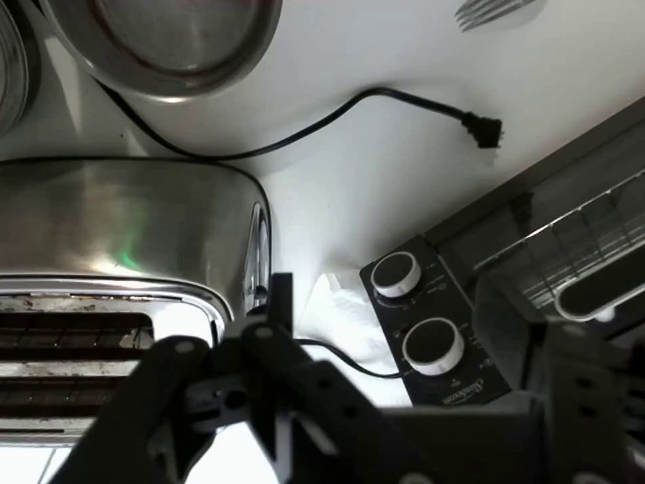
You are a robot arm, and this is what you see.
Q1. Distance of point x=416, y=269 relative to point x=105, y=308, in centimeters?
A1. Roughly 24.6 cm.

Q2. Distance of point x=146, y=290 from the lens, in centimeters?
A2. Roughly 28.2 cm.

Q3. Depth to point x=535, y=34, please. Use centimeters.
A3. Point x=535, y=34 sits about 43.3 cm away.

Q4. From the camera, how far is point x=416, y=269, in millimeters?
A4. About 419 mm.

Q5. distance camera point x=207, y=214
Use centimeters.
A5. Depth: 35.1 cm.

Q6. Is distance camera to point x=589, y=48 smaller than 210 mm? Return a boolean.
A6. False

